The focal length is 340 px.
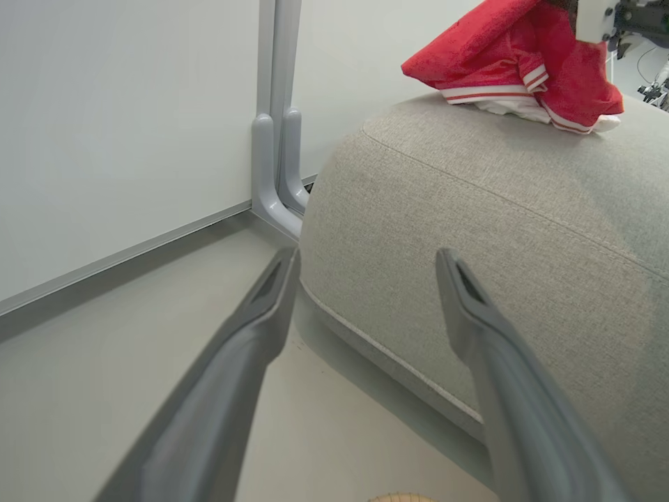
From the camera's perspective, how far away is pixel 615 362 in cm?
23.8

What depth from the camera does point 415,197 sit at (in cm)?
30.5

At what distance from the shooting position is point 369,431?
16.13 inches

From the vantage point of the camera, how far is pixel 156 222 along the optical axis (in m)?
0.49

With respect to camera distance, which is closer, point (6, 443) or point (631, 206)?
point (631, 206)

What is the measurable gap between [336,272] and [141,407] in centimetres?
25.9

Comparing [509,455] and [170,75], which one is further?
[170,75]

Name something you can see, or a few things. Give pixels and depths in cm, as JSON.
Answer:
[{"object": "seat", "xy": [539, 244], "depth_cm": 26.8}, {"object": "striped red garment", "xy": [510, 56], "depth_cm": 31.7}]

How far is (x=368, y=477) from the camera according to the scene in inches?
14.54

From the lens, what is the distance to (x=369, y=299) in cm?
35.9

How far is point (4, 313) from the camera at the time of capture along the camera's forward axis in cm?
39.7

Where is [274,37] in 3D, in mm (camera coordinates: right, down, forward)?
(-88, -312, 490)

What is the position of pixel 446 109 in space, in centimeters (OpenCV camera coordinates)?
(11.9, -15.0, 35.1)

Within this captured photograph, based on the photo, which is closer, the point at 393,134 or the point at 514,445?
the point at 514,445

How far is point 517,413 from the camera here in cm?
6.2

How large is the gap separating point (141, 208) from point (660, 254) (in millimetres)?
551

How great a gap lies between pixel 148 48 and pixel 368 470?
1.694 ft

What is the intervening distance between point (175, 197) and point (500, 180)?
423 mm
